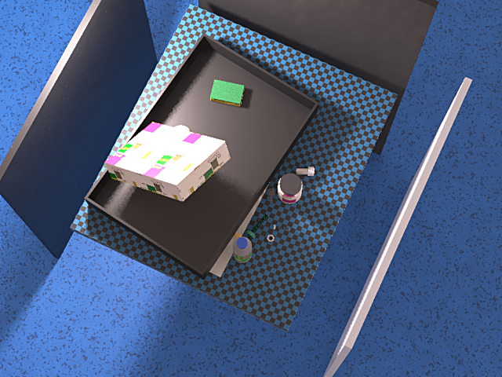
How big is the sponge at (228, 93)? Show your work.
True span ≈ 9.2 cm
Edges: (211, 89), (242, 96)
Span in the image = √((242 − 211)² + (96 − 89)²) = 32 px
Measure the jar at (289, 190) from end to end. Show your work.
True span ≈ 9.0 cm
Edges: (287, 203), (292, 173)
Span in the image = √((292 − 287)² + (203 − 173)²) = 30 px
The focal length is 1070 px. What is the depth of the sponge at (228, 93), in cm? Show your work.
Distance = focal length × true span / span in the image = 1070 × 9.2 / 32 = 307.6 cm
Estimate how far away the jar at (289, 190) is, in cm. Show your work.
Distance = focal length × true span / span in the image = 1070 × 9.0 / 30 = 321.0 cm
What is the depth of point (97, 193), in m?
3.061
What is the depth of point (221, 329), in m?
3.736
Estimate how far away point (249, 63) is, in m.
3.105
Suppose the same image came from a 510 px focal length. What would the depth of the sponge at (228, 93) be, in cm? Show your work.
Distance = focal length × true span / span in the image = 510 × 9.2 / 32 = 146.6 cm
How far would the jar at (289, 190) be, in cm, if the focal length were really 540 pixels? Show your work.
Distance = focal length × true span / span in the image = 540 × 9.0 / 30 = 162.0 cm
